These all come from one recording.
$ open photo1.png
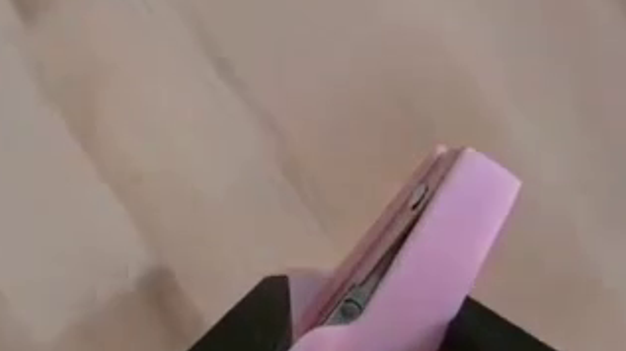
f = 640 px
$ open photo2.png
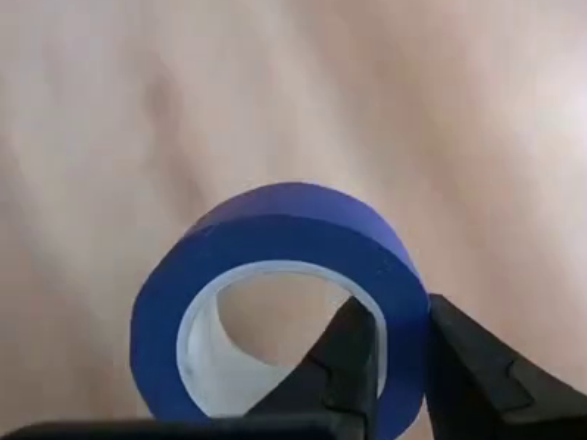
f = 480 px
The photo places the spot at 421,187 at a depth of 14.9 centimeters.
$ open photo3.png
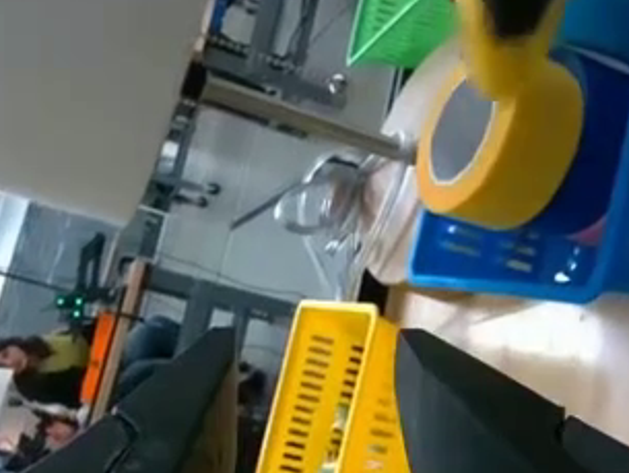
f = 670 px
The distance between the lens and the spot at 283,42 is 326.2 centimeters.
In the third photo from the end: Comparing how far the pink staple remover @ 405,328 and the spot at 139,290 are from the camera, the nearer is the pink staple remover @ 405,328.
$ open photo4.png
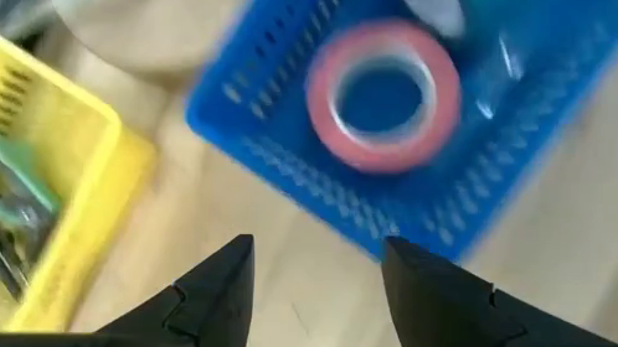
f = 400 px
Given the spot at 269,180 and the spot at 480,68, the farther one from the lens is the spot at 480,68.
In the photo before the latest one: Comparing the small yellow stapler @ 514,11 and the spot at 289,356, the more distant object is the spot at 289,356.
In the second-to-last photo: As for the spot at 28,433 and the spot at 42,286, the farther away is the spot at 42,286.
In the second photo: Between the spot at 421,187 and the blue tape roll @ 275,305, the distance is 5.9 centimeters.
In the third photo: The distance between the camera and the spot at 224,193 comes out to 349.1 centimeters.
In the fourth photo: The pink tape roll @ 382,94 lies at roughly 17.6 centimeters from the camera.
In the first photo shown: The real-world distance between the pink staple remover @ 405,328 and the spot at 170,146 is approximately 8.9 centimeters.
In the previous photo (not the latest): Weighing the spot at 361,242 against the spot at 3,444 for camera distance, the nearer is the spot at 361,242.
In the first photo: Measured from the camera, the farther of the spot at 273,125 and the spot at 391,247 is the spot at 273,125.
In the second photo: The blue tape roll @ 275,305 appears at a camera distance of 14.5 centimeters.
